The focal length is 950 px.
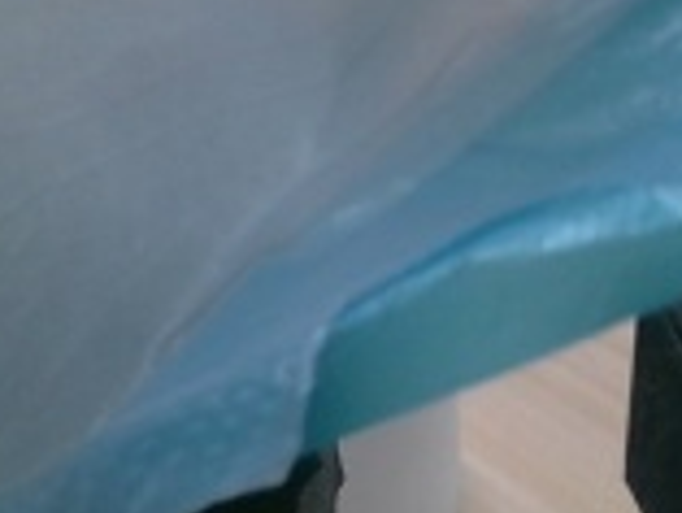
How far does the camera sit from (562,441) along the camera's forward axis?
250 millimetres

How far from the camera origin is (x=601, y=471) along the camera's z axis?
0.24 m

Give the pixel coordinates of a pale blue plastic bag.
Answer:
[141, 176]

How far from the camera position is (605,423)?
0.25 m

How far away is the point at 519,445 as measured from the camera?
0.25 meters
